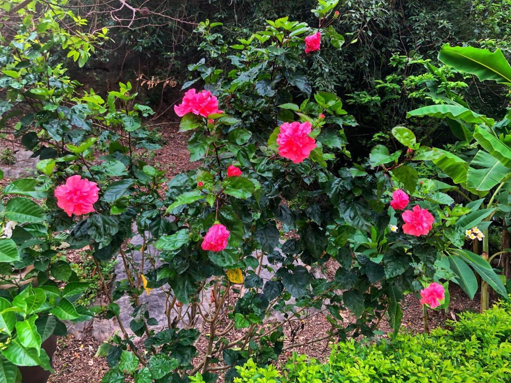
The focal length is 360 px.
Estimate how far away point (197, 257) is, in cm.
99.3
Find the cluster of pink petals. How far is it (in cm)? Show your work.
Position in the image: (197, 104)
Endpoints: (173, 105), (217, 102)
Size in pixels = √((217 - 173)² + (105 - 102)²) = 44 px
Actual size ≈ 10.8 cm
Depth = focal length · actual size / size in pixels = 360 · 10.8 / 44 = 88.4 cm
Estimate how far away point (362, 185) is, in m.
0.986
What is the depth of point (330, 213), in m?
1.079
